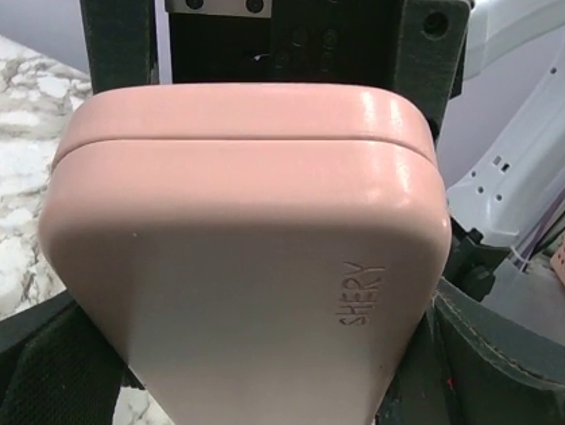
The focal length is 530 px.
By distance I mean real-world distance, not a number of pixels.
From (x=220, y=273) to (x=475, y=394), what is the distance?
0.046 meters

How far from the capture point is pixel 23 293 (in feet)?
1.316

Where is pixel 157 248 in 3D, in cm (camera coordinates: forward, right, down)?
(8.3, -2.0, 0.6)

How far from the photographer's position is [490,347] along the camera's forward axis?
0.271 feet

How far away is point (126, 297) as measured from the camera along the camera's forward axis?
0.096 metres

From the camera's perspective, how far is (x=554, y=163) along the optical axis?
0.440 metres

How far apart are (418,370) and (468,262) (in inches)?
15.25

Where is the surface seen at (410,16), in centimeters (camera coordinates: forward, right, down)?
(15.7, 3.8, -5.9)

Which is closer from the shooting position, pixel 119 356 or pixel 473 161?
pixel 119 356

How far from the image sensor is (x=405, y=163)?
0.261 feet

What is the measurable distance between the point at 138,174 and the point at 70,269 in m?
0.022

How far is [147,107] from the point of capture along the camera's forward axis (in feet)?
0.283

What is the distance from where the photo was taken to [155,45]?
168 mm

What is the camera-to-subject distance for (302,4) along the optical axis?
0.553 feet

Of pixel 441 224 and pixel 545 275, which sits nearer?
pixel 441 224

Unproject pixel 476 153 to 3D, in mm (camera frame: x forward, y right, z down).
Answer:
(781, 289, -88)

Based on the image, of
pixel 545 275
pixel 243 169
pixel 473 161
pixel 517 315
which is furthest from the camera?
pixel 545 275

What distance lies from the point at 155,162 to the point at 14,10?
0.782 m

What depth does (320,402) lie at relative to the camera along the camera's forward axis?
150mm

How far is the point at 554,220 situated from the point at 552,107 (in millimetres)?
455

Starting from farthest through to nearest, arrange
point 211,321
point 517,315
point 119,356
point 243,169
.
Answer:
point 517,315
point 119,356
point 211,321
point 243,169

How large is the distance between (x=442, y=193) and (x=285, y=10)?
0.109 metres

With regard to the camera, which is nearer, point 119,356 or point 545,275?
point 119,356
